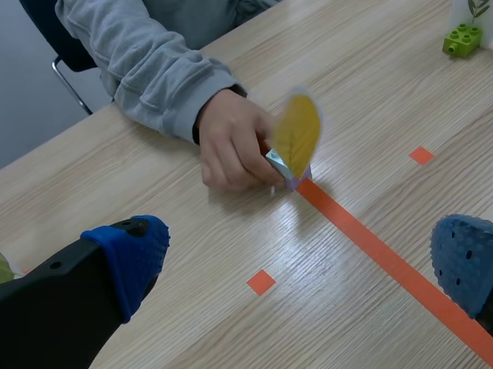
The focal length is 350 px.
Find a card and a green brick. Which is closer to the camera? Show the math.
Card: pixel (296, 133), depth ≈ 30.0 cm
Green brick: pixel (462, 39), depth ≈ 39.4 cm
Compare the depths: 30.0 < 39.4
Closer: card
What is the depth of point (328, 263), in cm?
31.7
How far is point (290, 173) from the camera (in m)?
0.319
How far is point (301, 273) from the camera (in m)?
0.318
